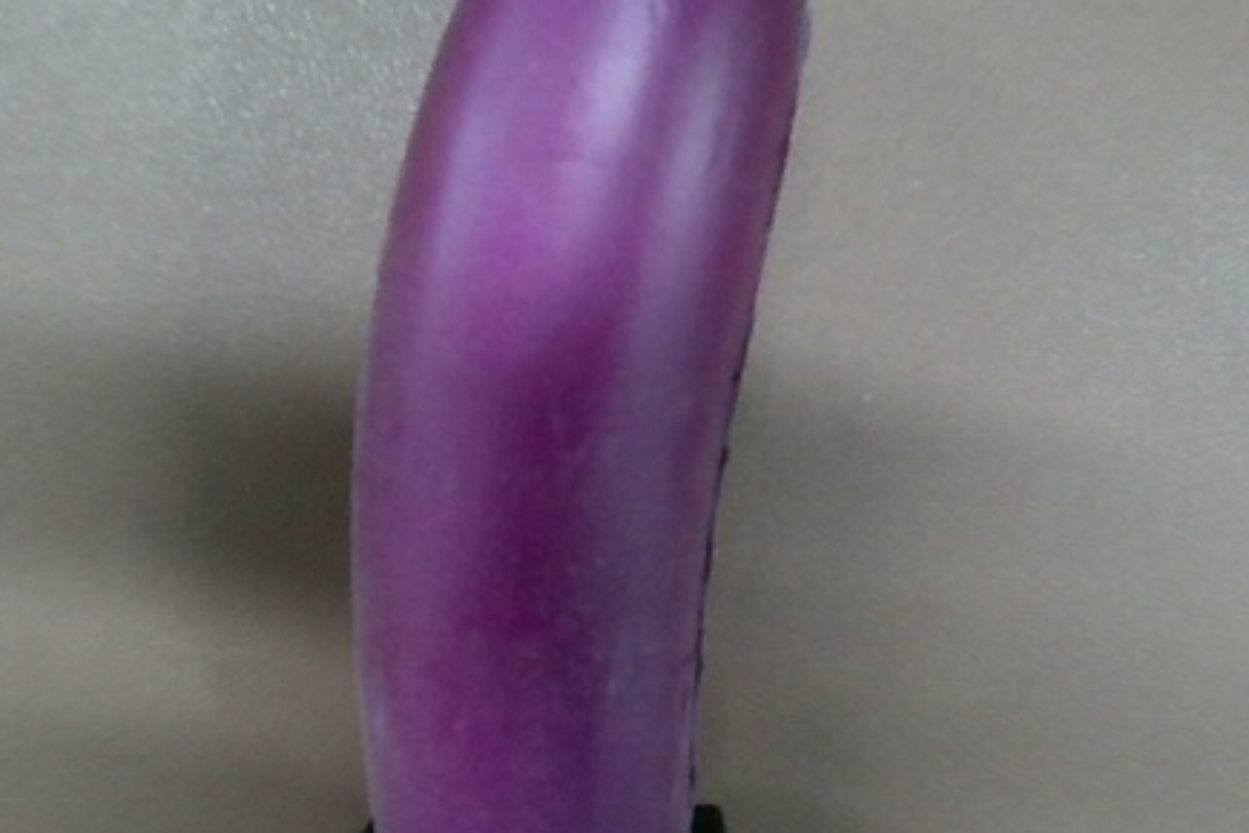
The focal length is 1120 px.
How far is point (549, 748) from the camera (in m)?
0.108
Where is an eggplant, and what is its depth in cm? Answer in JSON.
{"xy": [601, 130], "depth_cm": 9.0}
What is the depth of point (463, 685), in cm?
10.7
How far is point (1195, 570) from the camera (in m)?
0.171
